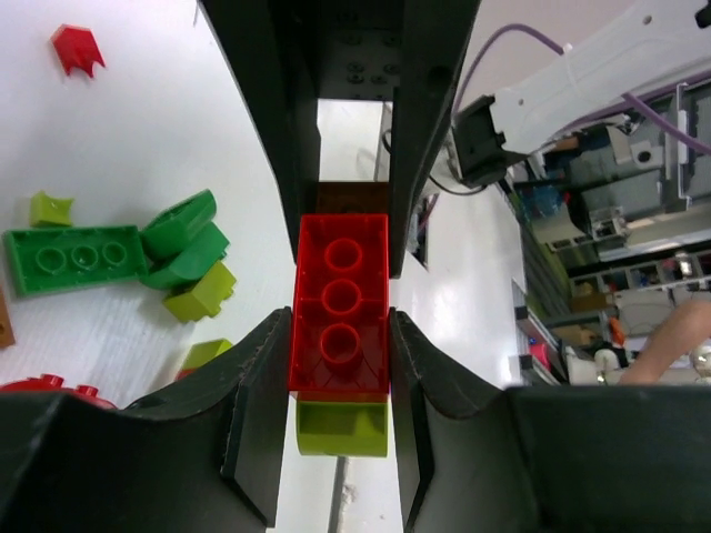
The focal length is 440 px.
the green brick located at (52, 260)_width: 3.2 cm.
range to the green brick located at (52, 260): 21.6 cm.
